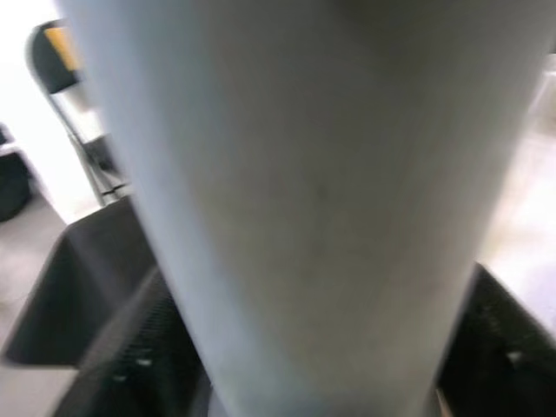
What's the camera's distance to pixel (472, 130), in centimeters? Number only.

5.3

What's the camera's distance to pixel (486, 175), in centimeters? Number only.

5.5

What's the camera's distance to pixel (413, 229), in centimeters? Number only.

5.6

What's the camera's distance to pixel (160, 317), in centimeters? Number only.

6.1

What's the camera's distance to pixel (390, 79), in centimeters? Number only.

5.0

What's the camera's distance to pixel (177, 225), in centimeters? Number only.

5.9

